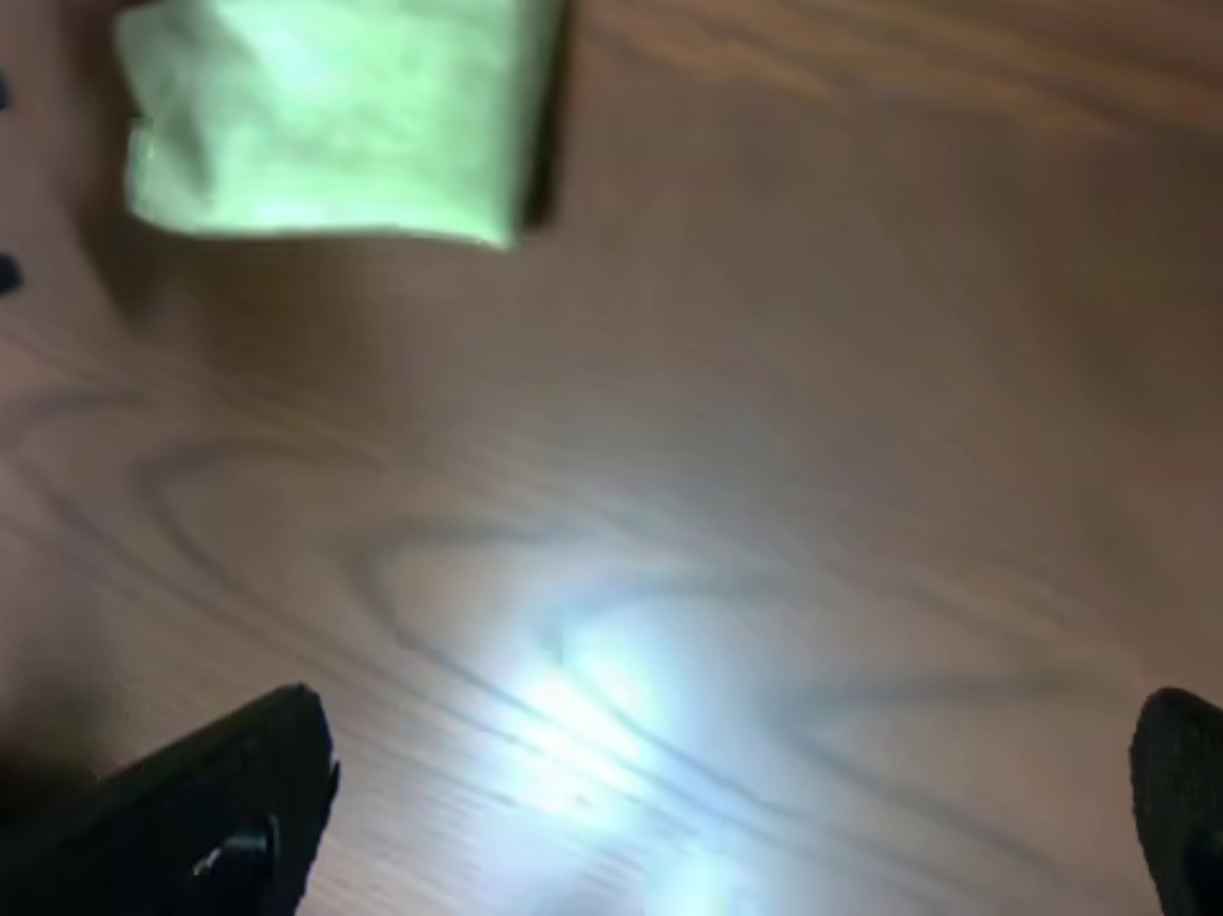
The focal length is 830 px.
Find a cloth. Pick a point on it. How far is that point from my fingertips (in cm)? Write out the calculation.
Where the fingertips would meet: pixel (717, 757), depth: about 9.5 cm
Cloth: pixel (333, 116), depth: about 30.4 cm
Forward = object depth - fingertip depth = 30.4 - 9.5 = 20.9 cm
Right of the fingertips: about -14.2 cm
Down from the fingertips: about -15.9 cm
Total distance = sqrt(forward^2 + right^2 + down^2) = sqrt(20.9^2 + (-14.2)^2 + (-15.9)^2) = 29.9 cm
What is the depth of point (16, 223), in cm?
39.7
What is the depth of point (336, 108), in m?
0.304
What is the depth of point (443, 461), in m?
0.336
